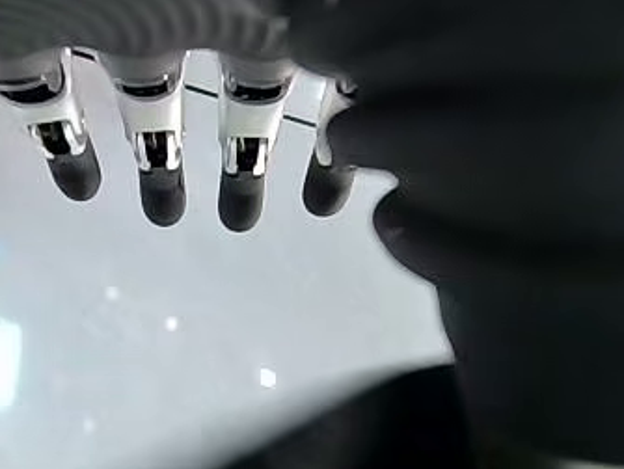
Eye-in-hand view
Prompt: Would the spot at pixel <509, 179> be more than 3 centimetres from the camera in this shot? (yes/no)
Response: Yes

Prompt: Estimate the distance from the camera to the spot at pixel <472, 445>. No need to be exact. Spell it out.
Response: Eleven centimetres

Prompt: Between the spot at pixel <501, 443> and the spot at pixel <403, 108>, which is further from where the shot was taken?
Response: The spot at pixel <501, 443>

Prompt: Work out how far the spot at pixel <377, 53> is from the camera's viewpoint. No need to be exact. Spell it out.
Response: Seven centimetres

